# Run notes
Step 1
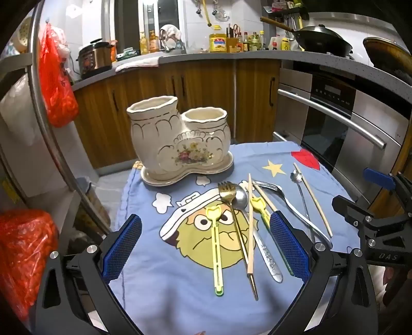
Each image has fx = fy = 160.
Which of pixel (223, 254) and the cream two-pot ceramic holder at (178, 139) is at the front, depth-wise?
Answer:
Looks like pixel (223, 254).
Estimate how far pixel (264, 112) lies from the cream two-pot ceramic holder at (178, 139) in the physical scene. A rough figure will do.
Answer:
Approximately 28 inches.
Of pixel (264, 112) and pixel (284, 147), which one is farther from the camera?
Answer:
Pixel (264, 112) sits farther back.
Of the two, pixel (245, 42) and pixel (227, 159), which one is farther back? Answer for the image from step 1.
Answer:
Pixel (245, 42), I'd say.
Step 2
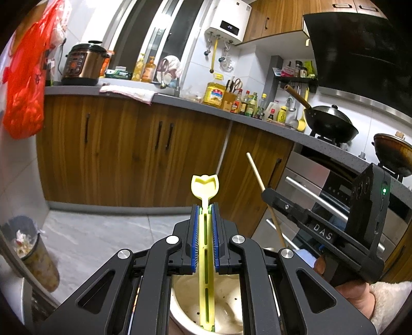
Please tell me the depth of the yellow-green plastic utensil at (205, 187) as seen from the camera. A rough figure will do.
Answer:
Somewhere near 6 inches.
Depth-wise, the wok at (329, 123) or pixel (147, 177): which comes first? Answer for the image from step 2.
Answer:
The closer one is the wok at (329, 123).
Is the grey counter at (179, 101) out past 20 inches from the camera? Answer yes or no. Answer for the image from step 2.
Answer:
yes
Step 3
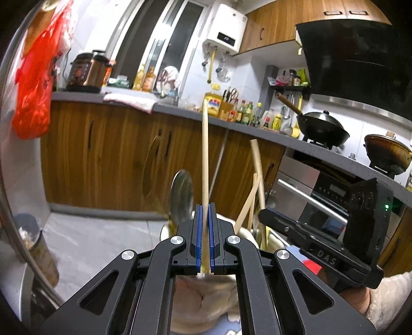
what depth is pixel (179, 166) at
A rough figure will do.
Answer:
39 inches, roughly.
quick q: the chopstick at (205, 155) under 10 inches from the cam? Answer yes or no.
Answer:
yes
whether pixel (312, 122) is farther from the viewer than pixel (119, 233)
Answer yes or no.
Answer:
no
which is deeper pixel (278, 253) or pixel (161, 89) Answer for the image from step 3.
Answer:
Pixel (161, 89), by depth.
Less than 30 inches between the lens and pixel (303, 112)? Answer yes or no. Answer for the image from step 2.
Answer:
no
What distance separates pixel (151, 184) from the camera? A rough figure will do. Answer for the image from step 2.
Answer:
36 inches or so.
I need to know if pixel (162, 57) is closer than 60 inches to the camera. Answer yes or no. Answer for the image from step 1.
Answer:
yes
